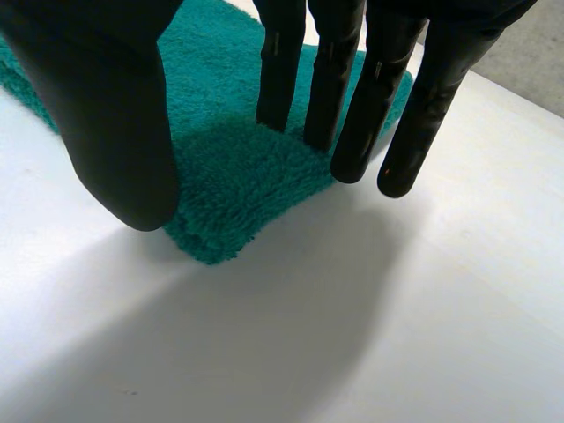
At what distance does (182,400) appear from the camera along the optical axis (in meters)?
0.140

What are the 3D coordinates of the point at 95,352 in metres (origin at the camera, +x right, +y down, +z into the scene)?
(-0.077, 0.061, 0.145)

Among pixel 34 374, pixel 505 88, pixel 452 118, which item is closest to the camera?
pixel 34 374

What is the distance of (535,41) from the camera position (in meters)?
0.528

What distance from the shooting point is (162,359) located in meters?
0.149

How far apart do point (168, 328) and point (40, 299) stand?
2.27 inches

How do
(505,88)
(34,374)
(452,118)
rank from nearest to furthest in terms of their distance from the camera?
1. (34,374)
2. (452,118)
3. (505,88)

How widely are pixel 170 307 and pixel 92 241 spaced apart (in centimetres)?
5.4

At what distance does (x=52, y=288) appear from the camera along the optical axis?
0.157 meters

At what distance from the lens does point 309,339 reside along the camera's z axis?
16.9cm

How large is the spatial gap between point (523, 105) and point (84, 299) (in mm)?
616

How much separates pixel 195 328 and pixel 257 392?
0.130 ft

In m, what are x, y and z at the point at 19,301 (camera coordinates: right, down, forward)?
(-0.114, 0.041, 0.151)

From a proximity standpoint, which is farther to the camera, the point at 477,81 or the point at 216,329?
the point at 477,81

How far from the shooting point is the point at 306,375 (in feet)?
0.517

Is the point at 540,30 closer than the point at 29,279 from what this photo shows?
No

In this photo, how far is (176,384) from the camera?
0.471 feet

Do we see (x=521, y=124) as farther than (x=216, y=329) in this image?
Yes

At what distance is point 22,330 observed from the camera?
145 millimetres

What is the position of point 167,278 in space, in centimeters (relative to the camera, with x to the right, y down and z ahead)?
(-5.5, 3.4, 17.1)

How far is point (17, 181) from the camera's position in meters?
0.189

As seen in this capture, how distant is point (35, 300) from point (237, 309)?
9.0cm

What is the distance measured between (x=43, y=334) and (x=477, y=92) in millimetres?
572
